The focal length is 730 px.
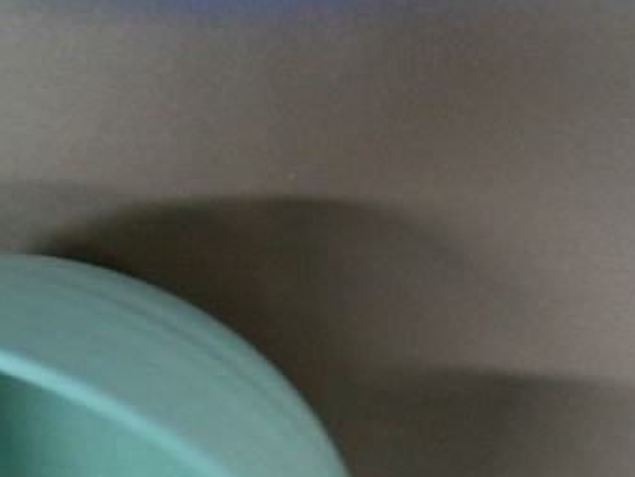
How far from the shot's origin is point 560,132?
122 millimetres

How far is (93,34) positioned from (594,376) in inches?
4.52

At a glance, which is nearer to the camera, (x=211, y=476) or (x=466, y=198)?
(x=211, y=476)

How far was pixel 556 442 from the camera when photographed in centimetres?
15.3

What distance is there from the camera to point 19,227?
0.16m

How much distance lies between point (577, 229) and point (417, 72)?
4.0 centimetres

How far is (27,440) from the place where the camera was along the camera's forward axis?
18.3cm

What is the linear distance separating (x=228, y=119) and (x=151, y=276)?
41 mm

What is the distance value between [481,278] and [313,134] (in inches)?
1.64

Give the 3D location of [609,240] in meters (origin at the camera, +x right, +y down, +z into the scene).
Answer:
(0.053, 0.000, 0.129)

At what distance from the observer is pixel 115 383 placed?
0.11 m

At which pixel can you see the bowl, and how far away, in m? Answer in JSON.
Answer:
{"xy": [38, 470], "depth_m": 0.186}

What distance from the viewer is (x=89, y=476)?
0.19 meters

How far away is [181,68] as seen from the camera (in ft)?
0.43

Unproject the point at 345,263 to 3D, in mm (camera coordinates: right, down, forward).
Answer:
(6, 5, 144)

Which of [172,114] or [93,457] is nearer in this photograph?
[172,114]

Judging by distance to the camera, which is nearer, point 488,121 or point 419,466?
point 488,121

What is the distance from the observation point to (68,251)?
0.16 meters
